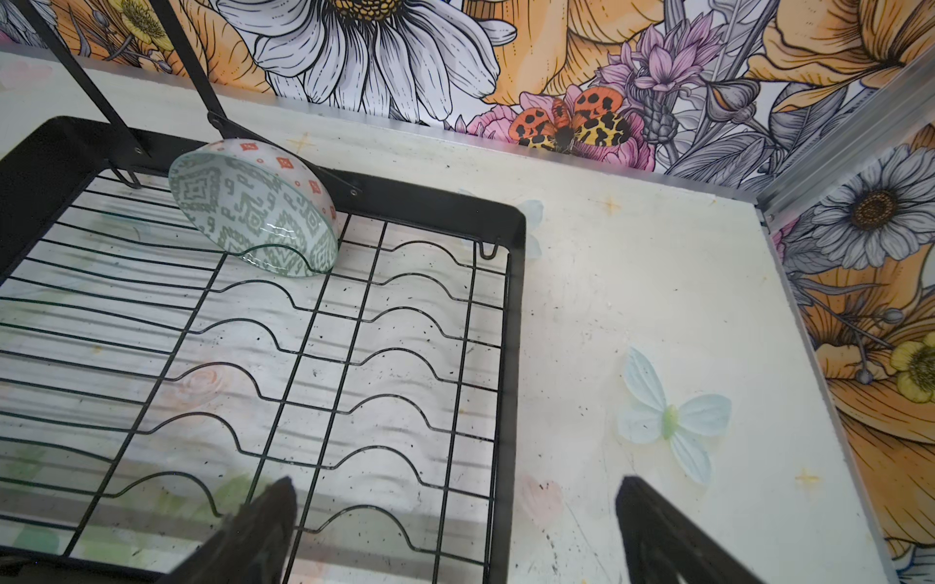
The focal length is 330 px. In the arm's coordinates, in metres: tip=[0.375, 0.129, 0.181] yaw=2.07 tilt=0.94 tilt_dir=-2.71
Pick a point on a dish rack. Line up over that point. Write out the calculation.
Dish rack: at (196, 375)
Spot straight below the gripper: (433, 491)
Error right in the image ≈ -0.189 m
Error up in the image ≈ 0.077 m
Image right, in the arm's axes = (cos(yaw), sin(yaw)) = (cos(2.07), sin(2.07)) = (-0.479, 0.878)
Image up, in the arm's axes = (-sin(yaw), cos(yaw)) = (-0.878, -0.479)
Move = error right × image right + error up × image up = -0.189 × (-0.479, 0.878) + 0.077 × (-0.878, -0.479) = (0.023, -0.203) m
New position = tip + move = (0.375, 0.129) + (0.023, -0.203) = (0.398, -0.074) m
Length of the move = √(0.023² + (-0.203)²) = 0.204 m
Lined up to begin with (within 0.02 m)? 0.204 ≥ 0.02, so no
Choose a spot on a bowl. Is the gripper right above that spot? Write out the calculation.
Bowl: at (248, 193)
Spot straight below the gripper: (433, 491)
Error right in the image ≈ -0.166 m
Error up in the image ≈ 0.214 m
Image right, in the arm's axes = (cos(yaw), sin(yaw)) = (cos(2.07), sin(2.07)) = (-0.479, 0.878)
Image up, in the arm's axes = (-sin(yaw), cos(yaw)) = (-0.878, -0.479)
Move = error right × image right + error up × image up = -0.166 × (-0.479, 0.878) + 0.214 × (-0.878, -0.479) = (-0.108, -0.248) m
New position = tip + move = (0.375, 0.129) + (-0.108, -0.248) = (0.267, -0.119) m
Length of the move = √((-0.108)² + (-0.248)²) = 0.270 m
Lined up (within 0.02 m)? 0.270 ≥ 0.02, so no
